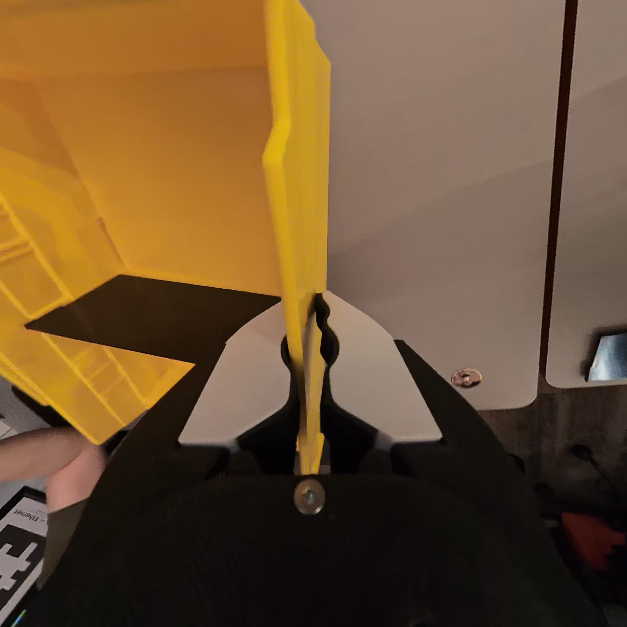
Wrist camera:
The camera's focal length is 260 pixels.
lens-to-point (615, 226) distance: 22.6 cm.
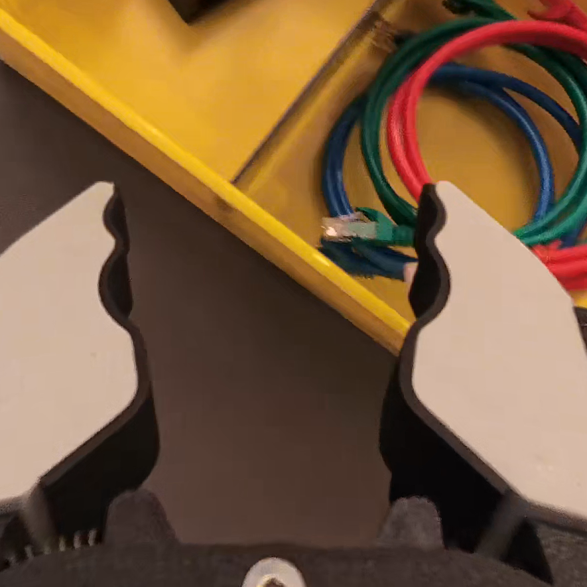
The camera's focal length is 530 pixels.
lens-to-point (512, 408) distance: 7.5 cm.
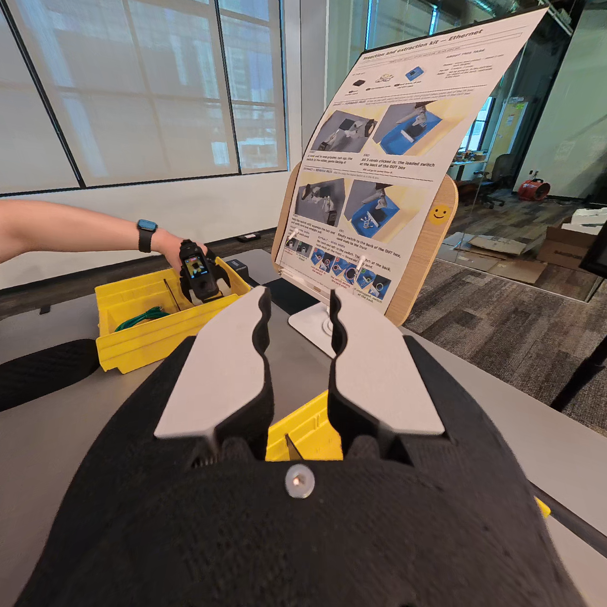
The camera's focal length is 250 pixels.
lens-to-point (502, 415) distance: 40.8 cm.
